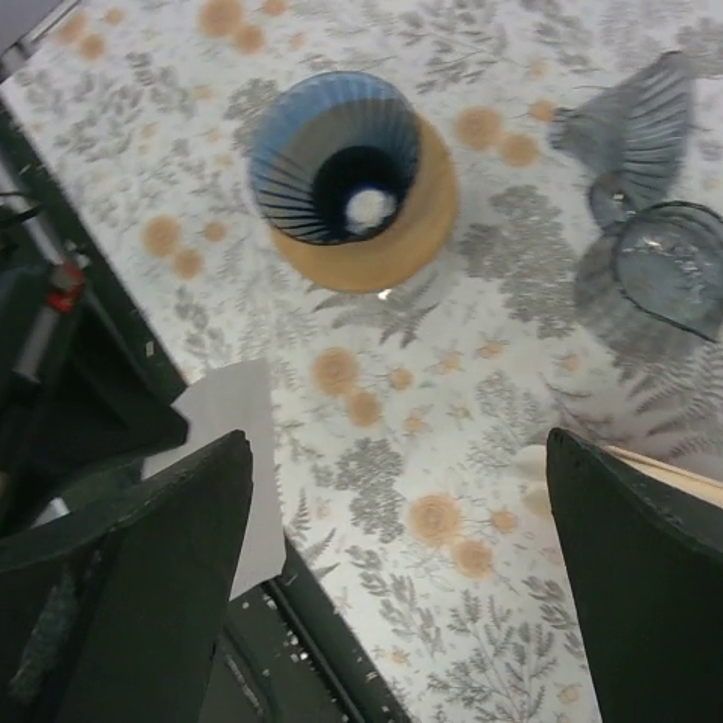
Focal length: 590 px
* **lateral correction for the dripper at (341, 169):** left
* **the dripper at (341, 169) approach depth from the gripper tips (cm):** 25
